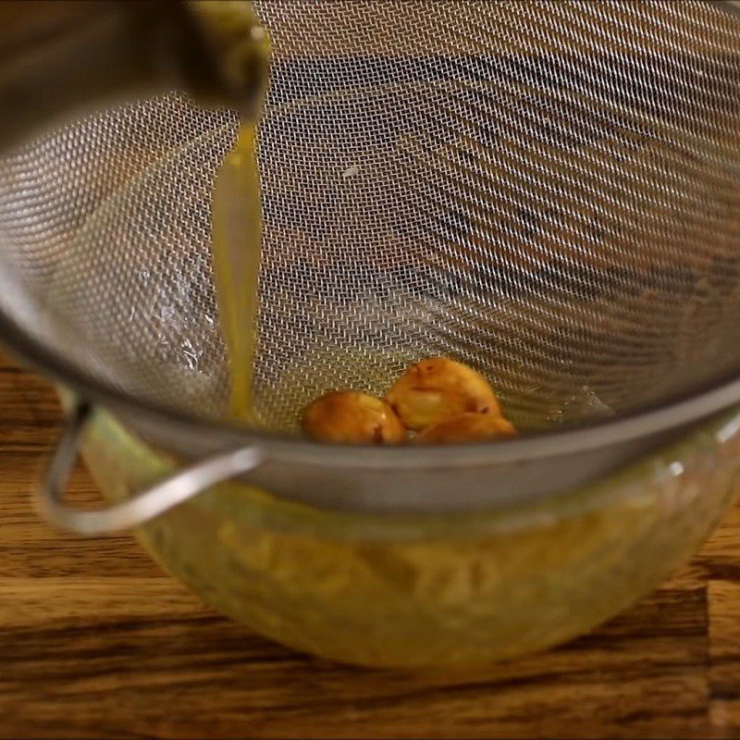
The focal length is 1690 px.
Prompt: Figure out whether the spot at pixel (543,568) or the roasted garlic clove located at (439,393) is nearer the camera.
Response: the spot at pixel (543,568)

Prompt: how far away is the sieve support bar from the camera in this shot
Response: 26.7 centimetres

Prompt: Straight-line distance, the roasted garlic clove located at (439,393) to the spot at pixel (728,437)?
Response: 8.3 centimetres

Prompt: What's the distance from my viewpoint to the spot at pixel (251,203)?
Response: 39.6 centimetres

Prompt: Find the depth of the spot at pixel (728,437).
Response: 30.1 centimetres

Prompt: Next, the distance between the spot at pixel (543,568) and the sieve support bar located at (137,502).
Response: 7.3 centimetres

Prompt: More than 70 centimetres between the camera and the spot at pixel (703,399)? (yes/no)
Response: no

